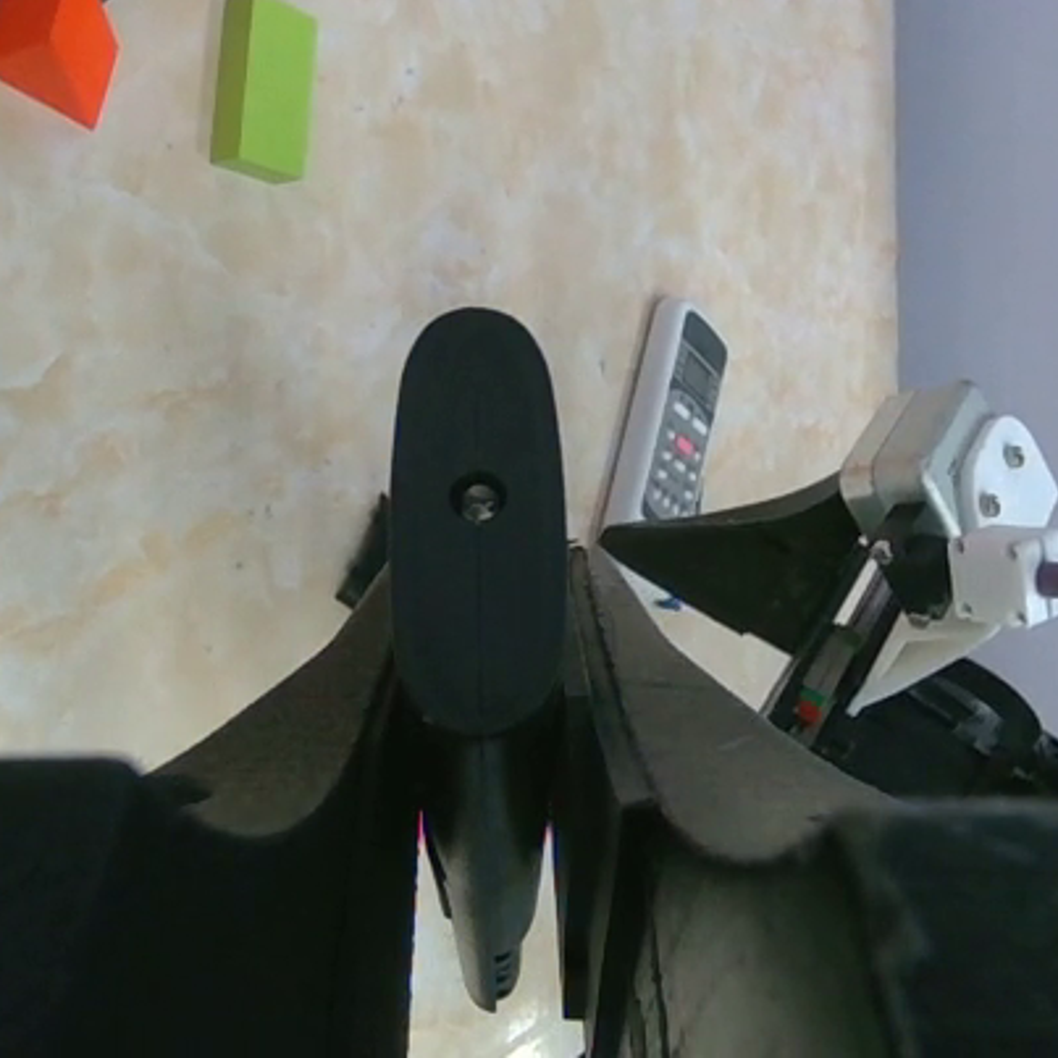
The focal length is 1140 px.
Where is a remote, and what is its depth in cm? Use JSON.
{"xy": [683, 360], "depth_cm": 51.9}
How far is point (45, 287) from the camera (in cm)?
29.1
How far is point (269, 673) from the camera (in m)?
0.353
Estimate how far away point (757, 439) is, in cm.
61.9
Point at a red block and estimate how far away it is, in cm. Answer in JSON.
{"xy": [48, 48], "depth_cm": 26.4}
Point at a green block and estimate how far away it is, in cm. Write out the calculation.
Pixel: (266, 66)
Edge pixels: (216, 82), (310, 90)
Apparent size = √((310 − 216)² + (90 − 82)²) = 94 px
Real size ≈ 2.8 cm
Distance from the camera = focal length × real size ÷ apparent size = 1140 × 2.8 ÷ 94 = 34.0 cm
